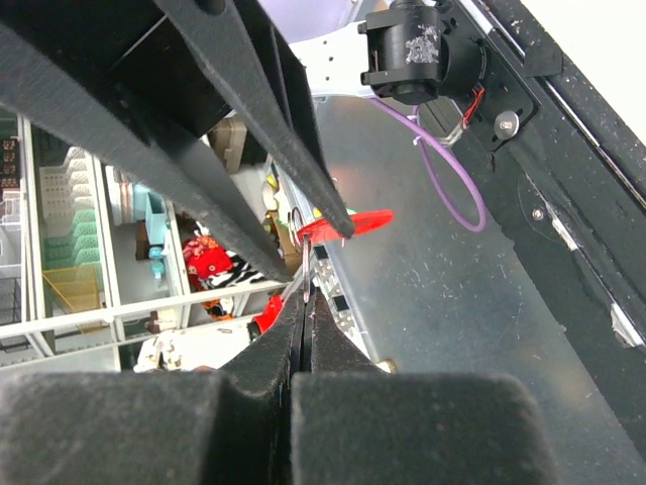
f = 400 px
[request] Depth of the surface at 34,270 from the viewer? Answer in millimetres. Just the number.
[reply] 1750
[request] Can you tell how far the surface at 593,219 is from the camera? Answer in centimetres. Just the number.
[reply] 36.5
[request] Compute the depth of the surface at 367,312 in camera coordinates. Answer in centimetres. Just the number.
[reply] 72.4
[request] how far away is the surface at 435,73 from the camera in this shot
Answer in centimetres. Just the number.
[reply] 37.6
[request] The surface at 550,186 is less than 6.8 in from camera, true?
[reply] No.
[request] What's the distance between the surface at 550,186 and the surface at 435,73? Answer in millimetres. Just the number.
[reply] 161
